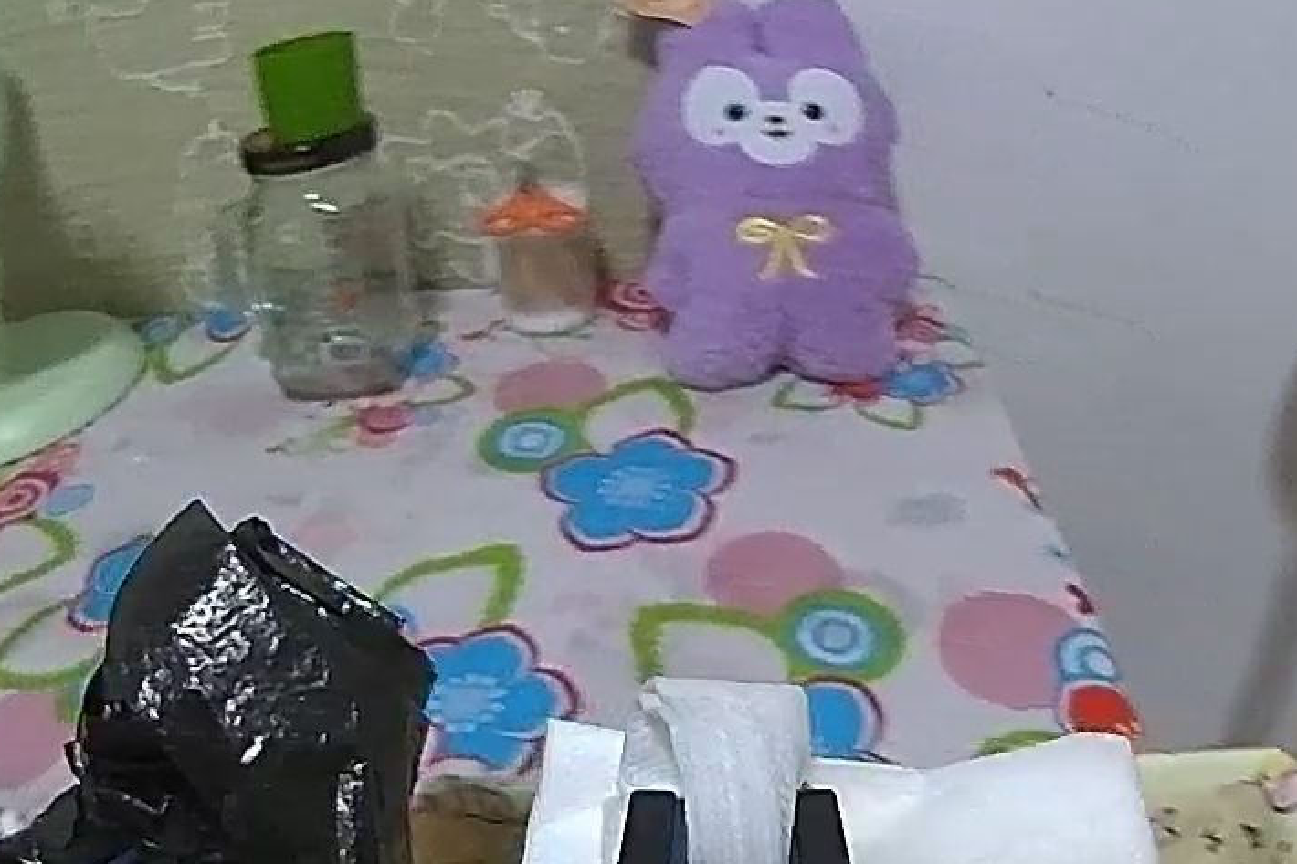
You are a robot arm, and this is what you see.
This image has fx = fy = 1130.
Q1. In the photo, compared with the small bottle, is the black plastic bag at (262,733) down or up?
A1. down

Q2. The green lid is the goal: which vertical direction on screen gets the black plastic bag at (262,733) there?
A2. up

Q3. To reach the black plastic bag at (262,733), which way would the purple plush bunny need to slide across the image, right or left?
A3. left

Q4. In the picture, would the green lid be moved right or left to get to the small bottle?
A4. right

